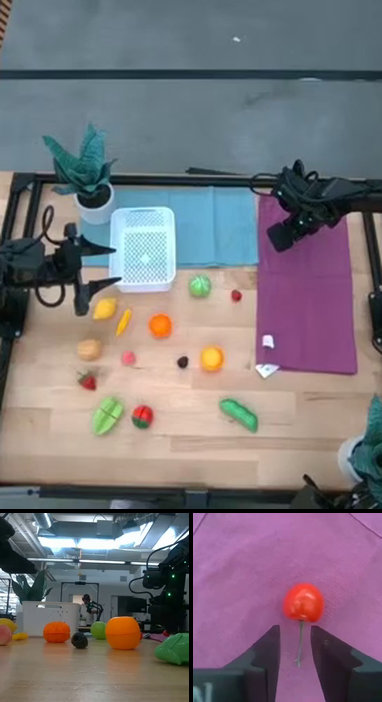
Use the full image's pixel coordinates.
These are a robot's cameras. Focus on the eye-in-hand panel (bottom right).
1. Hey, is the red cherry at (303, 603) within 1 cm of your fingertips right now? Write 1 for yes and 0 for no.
0
